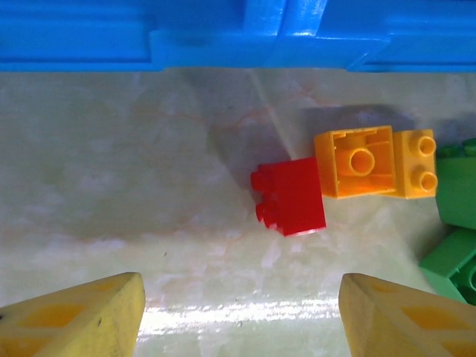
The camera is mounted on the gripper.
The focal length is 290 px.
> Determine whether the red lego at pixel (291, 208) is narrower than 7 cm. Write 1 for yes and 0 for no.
1
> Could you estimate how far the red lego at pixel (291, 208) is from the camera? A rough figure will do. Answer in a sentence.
From where the picture was taken, the red lego at pixel (291, 208) is about 12 cm away.
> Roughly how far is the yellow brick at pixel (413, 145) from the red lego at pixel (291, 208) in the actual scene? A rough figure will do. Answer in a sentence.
The yellow brick at pixel (413, 145) and the red lego at pixel (291, 208) sit about 6 cm from each other.
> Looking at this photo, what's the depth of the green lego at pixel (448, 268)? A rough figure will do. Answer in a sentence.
The estimated depth of the green lego at pixel (448, 268) from the camera is 15 cm.
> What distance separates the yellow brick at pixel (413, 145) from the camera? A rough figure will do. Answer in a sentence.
The camera is separated from the yellow brick at pixel (413, 145) by 13 cm.
